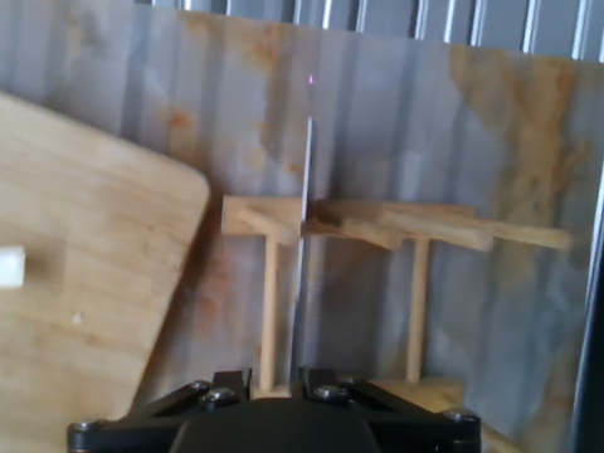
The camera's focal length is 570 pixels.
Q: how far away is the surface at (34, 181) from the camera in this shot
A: Around 270 millimeters.
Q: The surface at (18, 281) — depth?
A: It's 258 millimeters away.
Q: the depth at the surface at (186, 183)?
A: Close to 293 millimeters.
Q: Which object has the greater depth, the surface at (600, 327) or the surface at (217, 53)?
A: That's the surface at (600, 327).
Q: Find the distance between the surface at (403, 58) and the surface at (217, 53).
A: Straight line: 114 millimeters.
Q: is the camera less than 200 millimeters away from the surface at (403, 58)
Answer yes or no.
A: No
